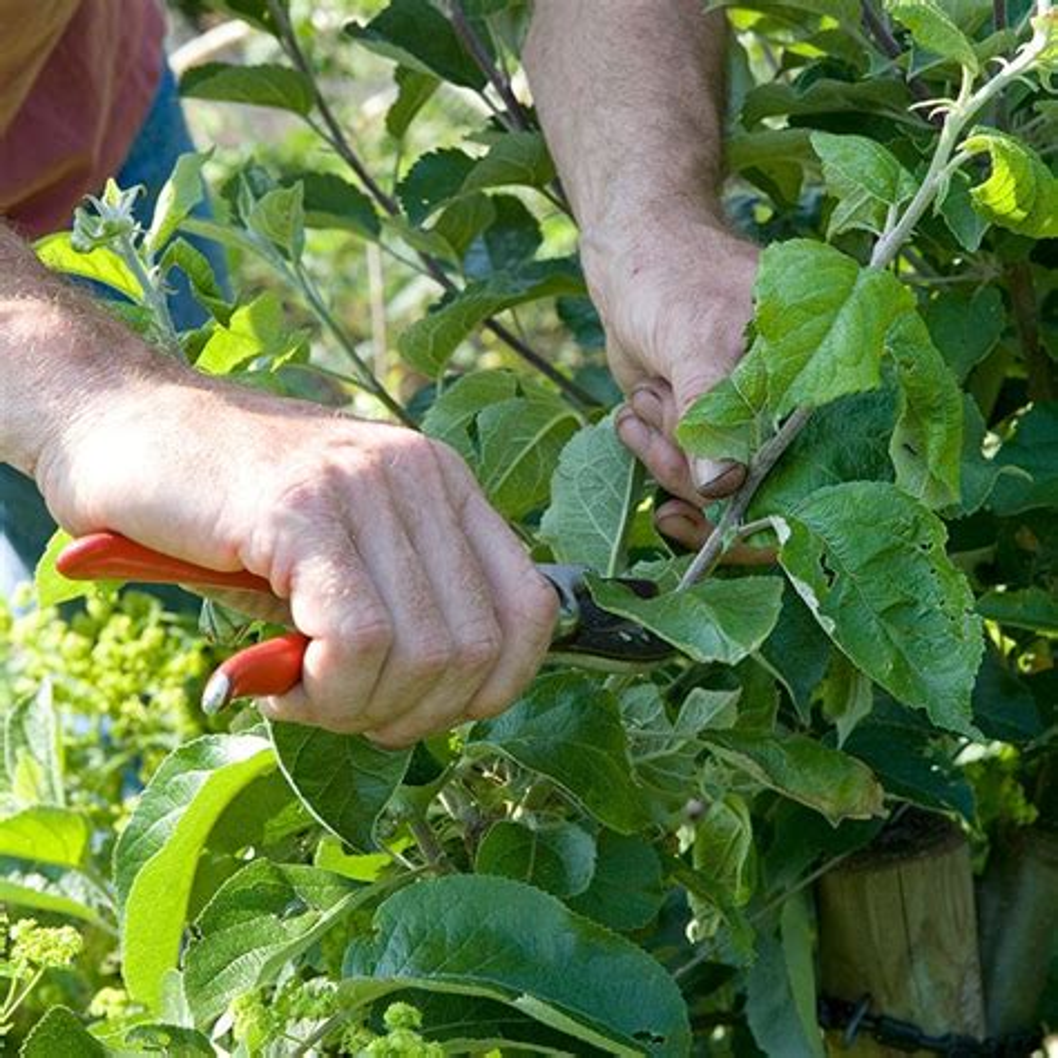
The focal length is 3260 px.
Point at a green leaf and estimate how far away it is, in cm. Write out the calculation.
Pixel: (175, 849)
Opposite edges: (126, 985), (219, 735)
Size in pixels = sqrt((219 - 126)^2 + (985 - 735)^2) = 267 px
Physical size ≈ 9.5 cm
Distance from the camera = focal length * physical size / size in pixels = 3260 * 9.5 / 267 = 116.0 cm
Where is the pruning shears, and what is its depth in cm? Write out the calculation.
Pixel: (289, 648)
Opposite edges: (56, 568), (672, 648)
Size in pixels = sqrt((672 - 56)^2 + (648 - 568)^2) = 621 px
Physical size ≈ 19.4 cm
Distance from the camera = focal length * physical size / size in pixels = 3260 * 19.4 / 621 = 101.8 cm
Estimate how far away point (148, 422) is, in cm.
102.9
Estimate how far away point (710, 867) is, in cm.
118.7
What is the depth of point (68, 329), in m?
1.103
